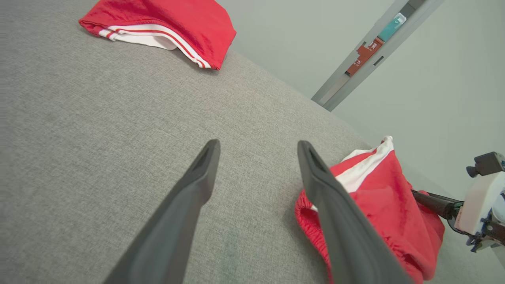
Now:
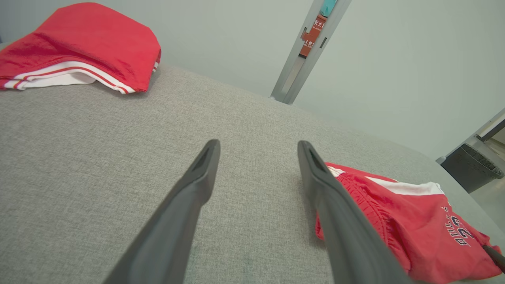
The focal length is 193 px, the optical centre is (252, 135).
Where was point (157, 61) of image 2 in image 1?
[230, 43]
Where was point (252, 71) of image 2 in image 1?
[299, 72]
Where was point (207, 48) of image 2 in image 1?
[261, 40]
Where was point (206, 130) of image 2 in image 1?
[266, 120]
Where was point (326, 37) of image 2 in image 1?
[382, 56]
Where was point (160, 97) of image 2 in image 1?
[228, 78]
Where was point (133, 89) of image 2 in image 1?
[209, 65]
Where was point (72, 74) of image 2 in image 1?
[156, 37]
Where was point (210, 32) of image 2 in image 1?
[270, 26]
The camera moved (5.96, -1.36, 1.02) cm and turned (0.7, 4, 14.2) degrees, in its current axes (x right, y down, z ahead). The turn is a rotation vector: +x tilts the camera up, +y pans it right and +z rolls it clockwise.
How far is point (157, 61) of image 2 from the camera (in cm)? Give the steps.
Same point in image 1: (230, 43)
Lens distortion: small
With the camera's turn undone = (230, 43) rotated by (-0.7, -4, -14.2) degrees = (195, 54)
Parallax in x = 195 - 157 = 38 px
Pixels from centre = 195 - 252 = -57 px
Depth = (focal length × move right - pixels from centre × move ahead) / parallax = (193 × 5.96 - (-57) × 1.02) / 38 = (1150.28 - (-58.14)) / 38 = 1208.42 / 38 = 31.8 cm
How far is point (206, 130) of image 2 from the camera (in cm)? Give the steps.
Same point in image 1: (266, 120)
Lens distortion: small
With the camera's turn undone = (266, 120) rotated by (-0.7, -4, -14.2) degrees = (249, 121)
Parallax in x = 249 - 206 = 43 px
Pixels from centre = 249 - 252 = -3 px
Depth = (focal length × move right - pixels from centre × move ahead) / parallax = (193 × 5.96 - (-3) × 1.02) / 43 = (1150.28 - (-3.06)) / 43 = 1153.34 / 43 = 26.8 cm
